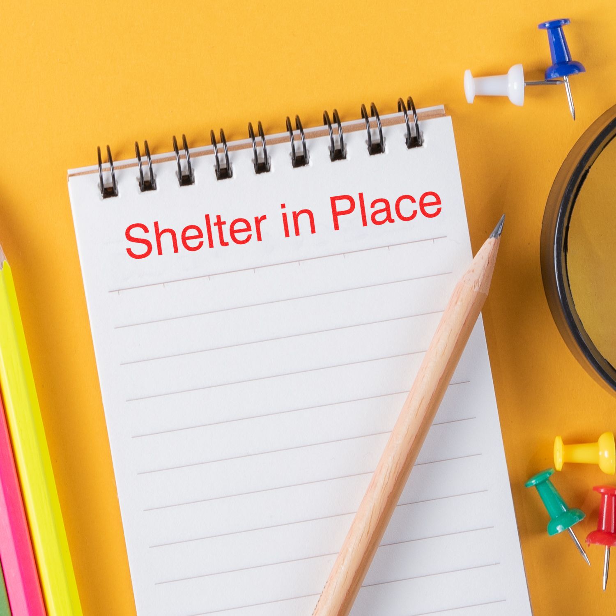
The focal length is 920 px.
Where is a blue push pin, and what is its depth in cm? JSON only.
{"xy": [560, 57], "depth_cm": 19.7}
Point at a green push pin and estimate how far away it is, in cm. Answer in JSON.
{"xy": [557, 507], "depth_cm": 19.8}
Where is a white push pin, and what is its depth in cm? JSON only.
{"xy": [502, 85], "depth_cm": 19.9}
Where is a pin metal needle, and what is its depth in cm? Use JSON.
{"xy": [569, 97], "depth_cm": 20.0}
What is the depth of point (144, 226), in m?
0.202
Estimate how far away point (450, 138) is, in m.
0.202
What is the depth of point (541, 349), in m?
0.206
